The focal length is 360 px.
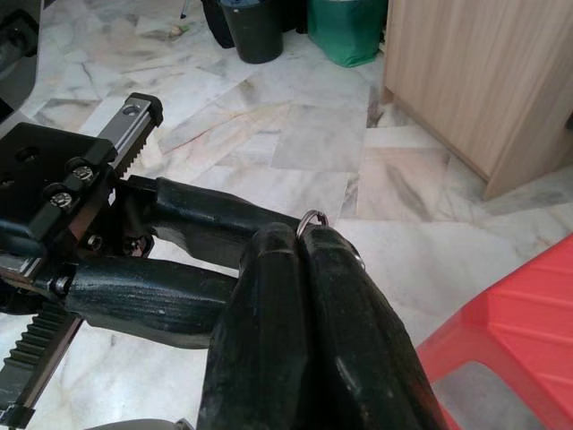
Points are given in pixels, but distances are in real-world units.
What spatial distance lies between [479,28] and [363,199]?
527 millimetres

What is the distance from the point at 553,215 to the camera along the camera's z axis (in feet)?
3.28

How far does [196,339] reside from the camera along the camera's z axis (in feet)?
0.31

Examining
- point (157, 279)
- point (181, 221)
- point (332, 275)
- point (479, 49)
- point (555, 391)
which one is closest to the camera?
point (332, 275)

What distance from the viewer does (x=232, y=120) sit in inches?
57.14

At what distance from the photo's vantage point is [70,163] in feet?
0.36

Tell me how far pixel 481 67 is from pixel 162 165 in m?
1.07

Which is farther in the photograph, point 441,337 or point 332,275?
point 441,337

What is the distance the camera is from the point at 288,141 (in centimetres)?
132.8

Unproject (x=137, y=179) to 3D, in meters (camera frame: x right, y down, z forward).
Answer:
(-0.053, -0.012, 0.129)

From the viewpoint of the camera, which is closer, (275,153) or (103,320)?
(103,320)

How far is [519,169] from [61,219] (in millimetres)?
1151

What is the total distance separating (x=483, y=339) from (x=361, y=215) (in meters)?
0.66

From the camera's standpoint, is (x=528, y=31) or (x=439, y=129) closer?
(x=528, y=31)

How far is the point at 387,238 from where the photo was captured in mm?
1024

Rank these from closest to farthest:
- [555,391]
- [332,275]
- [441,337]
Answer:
[332,275]
[555,391]
[441,337]

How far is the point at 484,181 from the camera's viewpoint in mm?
1098

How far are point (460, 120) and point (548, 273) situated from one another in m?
0.65

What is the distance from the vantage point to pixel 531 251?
0.95 m

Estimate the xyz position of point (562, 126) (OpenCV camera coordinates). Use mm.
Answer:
(710, -222, 920)

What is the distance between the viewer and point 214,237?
0.12 meters

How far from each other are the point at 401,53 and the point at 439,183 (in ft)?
1.41

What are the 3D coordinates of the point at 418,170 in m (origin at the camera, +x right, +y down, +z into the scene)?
(0.426, -0.136, 1.157)
